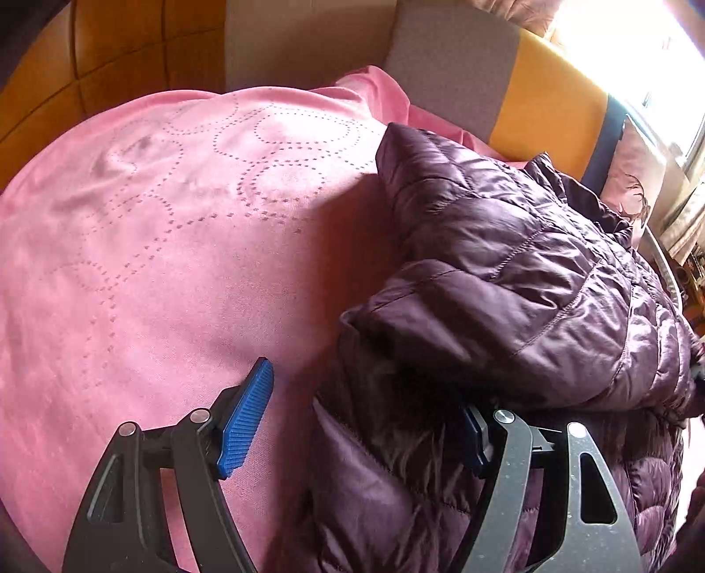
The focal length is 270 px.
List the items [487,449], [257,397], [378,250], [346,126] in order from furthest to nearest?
[346,126] > [378,250] > [257,397] > [487,449]

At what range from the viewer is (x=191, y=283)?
133 millimetres

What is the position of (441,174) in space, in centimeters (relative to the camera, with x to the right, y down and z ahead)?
(4.4, -6.0, 12.2)

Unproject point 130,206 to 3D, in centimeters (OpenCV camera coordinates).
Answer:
(-18.8, -7.5, 16.2)

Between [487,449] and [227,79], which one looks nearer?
[487,449]

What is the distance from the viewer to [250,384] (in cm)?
9.1

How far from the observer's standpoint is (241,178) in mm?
187

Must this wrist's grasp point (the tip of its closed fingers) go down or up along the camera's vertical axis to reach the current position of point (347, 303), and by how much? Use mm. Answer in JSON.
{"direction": "up", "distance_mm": 31}

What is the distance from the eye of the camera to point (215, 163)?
196 millimetres

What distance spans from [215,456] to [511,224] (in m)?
0.139

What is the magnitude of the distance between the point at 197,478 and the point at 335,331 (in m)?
0.092

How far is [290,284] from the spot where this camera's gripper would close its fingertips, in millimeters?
53

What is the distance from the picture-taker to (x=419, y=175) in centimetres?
12.7

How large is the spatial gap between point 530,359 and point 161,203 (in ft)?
0.806

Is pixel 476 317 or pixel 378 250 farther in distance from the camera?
pixel 378 250

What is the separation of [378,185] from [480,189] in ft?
0.319

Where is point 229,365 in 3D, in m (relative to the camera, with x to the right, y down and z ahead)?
(-0.056, 0.032, 0.112)

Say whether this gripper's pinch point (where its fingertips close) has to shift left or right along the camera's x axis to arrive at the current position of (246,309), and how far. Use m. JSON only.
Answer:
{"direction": "left", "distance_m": 0.053}

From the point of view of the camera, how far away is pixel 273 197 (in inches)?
6.90

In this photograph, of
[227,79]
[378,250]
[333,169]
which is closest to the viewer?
[378,250]

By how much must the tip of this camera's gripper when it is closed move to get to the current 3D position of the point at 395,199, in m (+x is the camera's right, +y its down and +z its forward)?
(0.024, -0.088, 0.012)

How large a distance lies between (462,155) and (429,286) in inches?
4.04

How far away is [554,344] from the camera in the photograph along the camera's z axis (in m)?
0.074

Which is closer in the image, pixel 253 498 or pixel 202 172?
pixel 253 498

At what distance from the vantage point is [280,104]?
0.273 meters

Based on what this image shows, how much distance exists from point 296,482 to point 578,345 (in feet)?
0.397

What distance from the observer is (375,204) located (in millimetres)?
183
